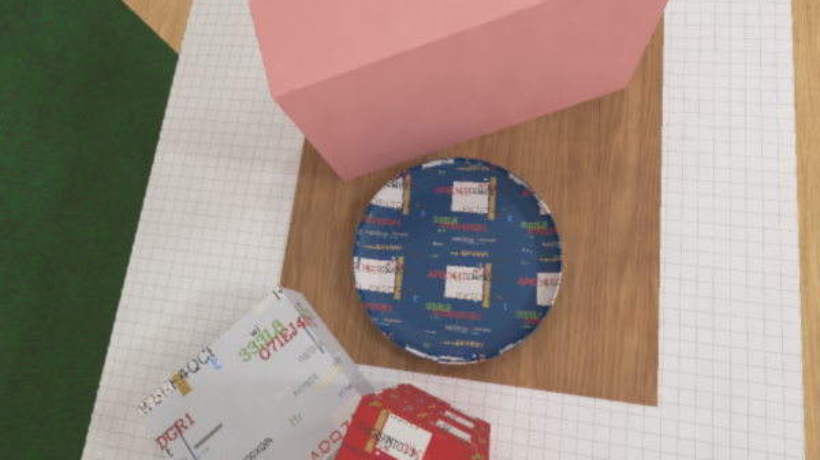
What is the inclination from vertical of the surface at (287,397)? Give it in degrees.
90 degrees
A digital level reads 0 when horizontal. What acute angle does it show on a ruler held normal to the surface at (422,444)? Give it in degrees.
90 degrees
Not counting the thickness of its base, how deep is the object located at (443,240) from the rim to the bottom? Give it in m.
0.012 m
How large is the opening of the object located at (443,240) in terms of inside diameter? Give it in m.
0.167 m
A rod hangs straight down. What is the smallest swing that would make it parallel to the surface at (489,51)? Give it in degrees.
0 degrees
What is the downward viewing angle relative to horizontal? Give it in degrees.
76 degrees
